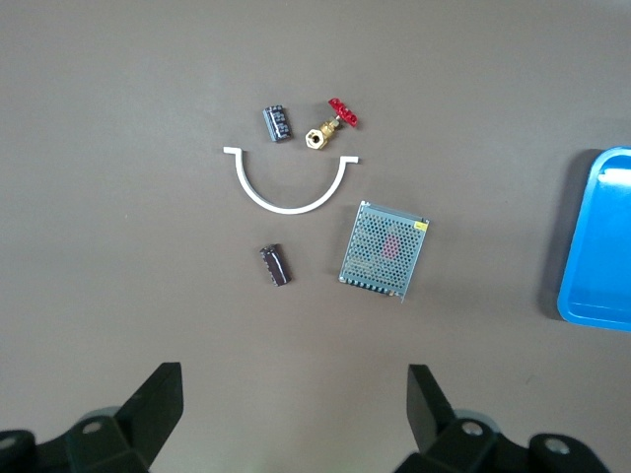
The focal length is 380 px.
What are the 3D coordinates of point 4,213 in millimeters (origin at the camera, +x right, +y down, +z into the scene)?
(-509, -44, 614)

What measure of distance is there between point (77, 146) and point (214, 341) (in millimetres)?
378

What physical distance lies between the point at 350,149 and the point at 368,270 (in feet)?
0.603

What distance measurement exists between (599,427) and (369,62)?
698 mm

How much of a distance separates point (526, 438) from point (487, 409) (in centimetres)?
8.7

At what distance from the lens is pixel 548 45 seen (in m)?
0.538

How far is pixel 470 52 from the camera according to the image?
544 mm

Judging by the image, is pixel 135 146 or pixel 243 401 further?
pixel 243 401

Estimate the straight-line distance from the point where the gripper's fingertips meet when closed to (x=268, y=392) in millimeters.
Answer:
528

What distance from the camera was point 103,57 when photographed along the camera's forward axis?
0.567 meters

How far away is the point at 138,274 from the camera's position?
623 millimetres

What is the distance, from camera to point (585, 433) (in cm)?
63.5

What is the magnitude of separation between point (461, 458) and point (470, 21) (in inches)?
23.75

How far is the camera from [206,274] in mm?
618

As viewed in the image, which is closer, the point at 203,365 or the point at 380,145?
the point at 380,145

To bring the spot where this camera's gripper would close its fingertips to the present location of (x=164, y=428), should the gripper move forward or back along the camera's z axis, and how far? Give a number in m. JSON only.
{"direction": "back", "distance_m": 0.029}

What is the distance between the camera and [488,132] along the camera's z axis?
0.561m

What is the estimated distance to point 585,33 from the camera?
53.3cm

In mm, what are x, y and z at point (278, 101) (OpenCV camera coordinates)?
(-60, -207, 567)

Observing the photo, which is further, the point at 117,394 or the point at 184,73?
the point at 117,394

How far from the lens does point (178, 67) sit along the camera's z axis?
0.564 meters

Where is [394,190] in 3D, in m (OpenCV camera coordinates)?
(0.116, -0.076, 0.582)

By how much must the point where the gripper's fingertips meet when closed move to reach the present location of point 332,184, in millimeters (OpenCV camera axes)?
(31, -145, 400)

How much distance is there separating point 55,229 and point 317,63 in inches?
19.39

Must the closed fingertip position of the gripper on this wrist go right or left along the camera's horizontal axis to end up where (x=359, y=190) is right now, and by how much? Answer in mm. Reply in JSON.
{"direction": "right", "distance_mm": 72}
